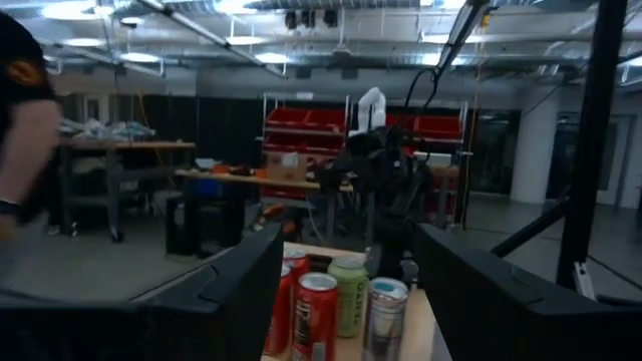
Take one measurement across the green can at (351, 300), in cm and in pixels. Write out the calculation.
Real size: about 12.9 cm
Edge pixels: (345, 257), (357, 334)
Size in the image = sqrt((357 - 345)^2 + (334 - 257)^2) = 78 px
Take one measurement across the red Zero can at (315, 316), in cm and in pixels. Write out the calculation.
Real size: about 5.6 cm
Edge pixels: (294, 316), (335, 317)
Size in the image = sqrt((335 - 294)^2 + (317 - 316)^2) = 41 px
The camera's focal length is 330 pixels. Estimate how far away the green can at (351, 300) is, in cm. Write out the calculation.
Distance = focal length * real size / size in the image = 330 * 12.9 / 78 = 54.6 cm
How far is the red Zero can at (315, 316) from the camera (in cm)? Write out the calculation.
Distance = focal length * real size / size in the image = 330 * 5.6 / 41 = 45.1 cm
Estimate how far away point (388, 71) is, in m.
4.70
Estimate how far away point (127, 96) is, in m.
4.10
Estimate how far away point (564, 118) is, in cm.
471.9
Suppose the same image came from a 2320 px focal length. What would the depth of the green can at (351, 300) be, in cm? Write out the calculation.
Distance = focal length * real size / size in the image = 2320 * 12.9 / 78 = 383.7 cm
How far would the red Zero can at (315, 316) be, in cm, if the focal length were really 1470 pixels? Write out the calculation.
Distance = focal length * real size / size in the image = 1470 * 5.6 / 41 = 200.8 cm
